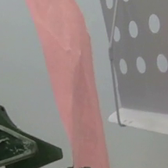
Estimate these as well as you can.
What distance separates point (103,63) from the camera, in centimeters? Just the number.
75.1

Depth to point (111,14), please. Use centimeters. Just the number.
43.7

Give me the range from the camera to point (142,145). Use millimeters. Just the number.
793

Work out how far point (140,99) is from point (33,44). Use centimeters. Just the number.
36.3

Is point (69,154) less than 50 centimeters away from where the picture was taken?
No.

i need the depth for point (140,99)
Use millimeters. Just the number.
418

